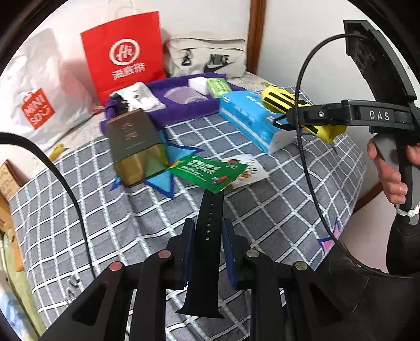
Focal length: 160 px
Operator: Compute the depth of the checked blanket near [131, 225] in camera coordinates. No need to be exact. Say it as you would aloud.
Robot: nineteen centimetres
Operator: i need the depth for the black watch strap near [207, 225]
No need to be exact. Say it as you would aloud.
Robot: twelve centimetres
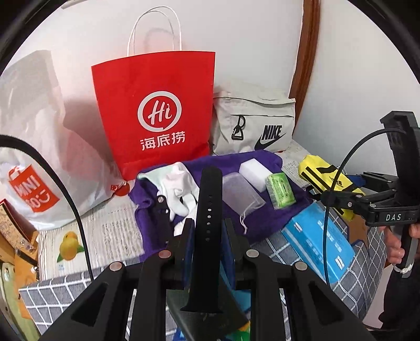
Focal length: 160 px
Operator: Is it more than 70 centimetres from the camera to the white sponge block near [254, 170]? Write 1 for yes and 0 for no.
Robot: 0
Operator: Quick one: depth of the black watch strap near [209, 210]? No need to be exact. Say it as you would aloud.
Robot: thirteen centimetres
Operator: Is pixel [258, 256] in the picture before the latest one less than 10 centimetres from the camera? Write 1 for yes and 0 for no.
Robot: 1
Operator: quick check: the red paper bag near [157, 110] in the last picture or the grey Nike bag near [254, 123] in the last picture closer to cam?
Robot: the red paper bag
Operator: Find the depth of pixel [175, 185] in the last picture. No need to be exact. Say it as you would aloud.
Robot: twenty-nine centimetres
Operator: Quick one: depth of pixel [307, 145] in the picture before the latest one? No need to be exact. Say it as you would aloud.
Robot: twenty-nine centimetres
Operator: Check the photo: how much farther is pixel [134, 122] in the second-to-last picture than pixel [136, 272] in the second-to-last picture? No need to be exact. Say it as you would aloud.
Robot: sixteen centimetres
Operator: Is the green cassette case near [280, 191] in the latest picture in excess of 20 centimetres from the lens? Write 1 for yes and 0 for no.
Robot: 1
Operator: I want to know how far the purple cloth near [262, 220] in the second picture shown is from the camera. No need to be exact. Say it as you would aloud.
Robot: thirty centimetres
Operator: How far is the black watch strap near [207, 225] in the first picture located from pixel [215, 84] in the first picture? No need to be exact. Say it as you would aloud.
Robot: thirty-seven centimetres
